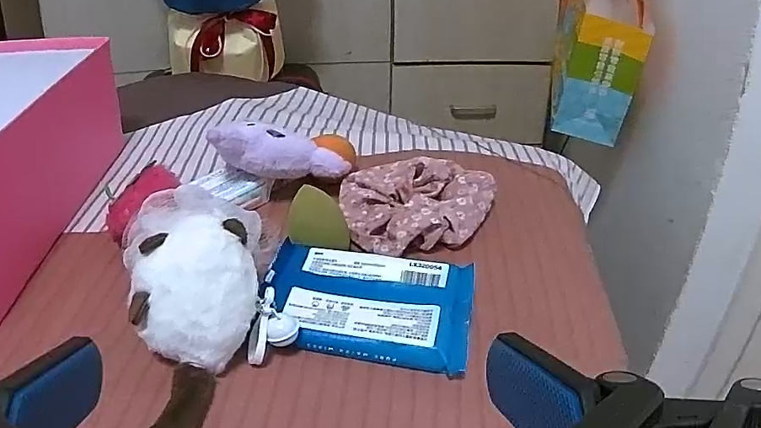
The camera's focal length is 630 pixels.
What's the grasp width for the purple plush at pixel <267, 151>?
Looks like 1.5 in.
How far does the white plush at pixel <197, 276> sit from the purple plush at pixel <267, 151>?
Estimated: 6.5 in.
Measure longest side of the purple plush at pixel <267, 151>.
Estimated 4.3 in.
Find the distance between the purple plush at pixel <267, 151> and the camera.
Around 18.4 in.
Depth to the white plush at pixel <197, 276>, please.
It's 12.9 in away.
